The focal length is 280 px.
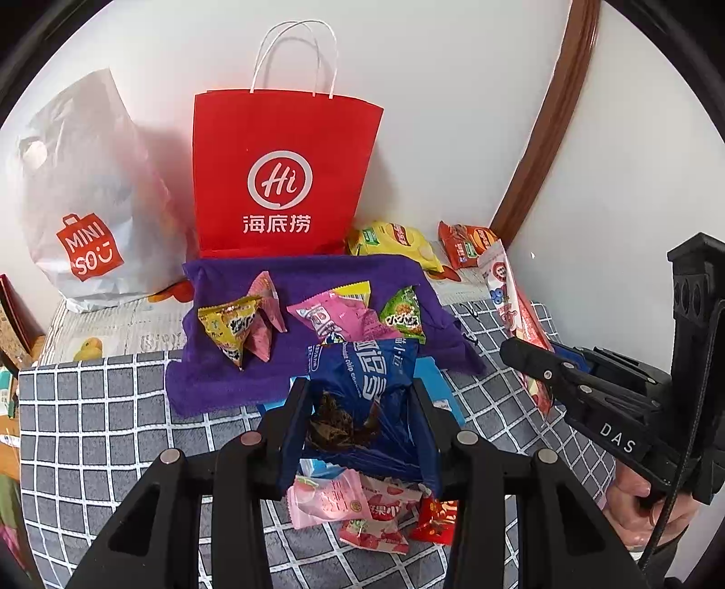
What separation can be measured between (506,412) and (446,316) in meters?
0.16

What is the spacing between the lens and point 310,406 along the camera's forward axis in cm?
10.7

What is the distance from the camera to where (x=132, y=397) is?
22.1 centimetres

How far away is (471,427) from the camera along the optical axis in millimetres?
302

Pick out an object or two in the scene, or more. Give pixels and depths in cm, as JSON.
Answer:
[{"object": "blue cookie bag", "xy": [367, 399], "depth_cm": 10.3}]

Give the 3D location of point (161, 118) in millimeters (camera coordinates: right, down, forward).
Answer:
(-280, -283, 247)

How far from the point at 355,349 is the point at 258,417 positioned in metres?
0.19

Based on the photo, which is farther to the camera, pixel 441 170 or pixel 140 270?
pixel 441 170

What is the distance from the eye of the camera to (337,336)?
12.13 inches

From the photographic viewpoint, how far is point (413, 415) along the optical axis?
9.6 cm

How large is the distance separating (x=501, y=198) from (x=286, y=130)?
1.905 feet

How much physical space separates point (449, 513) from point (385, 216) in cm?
51.8

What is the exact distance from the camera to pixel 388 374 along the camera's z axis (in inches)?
4.23

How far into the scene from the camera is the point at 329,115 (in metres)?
0.27

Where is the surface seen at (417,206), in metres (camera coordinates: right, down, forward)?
(0.128, -0.232, 0.554)

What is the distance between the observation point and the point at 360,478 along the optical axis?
22.8 cm

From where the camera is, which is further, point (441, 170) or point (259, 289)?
point (441, 170)
